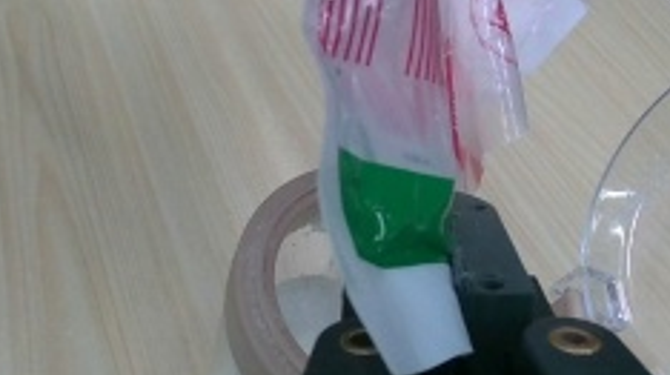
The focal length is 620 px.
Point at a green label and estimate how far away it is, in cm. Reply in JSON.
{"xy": [396, 198], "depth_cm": 7.9}
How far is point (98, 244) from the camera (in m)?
0.241
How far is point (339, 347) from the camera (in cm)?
7.8
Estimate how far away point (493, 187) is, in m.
0.331
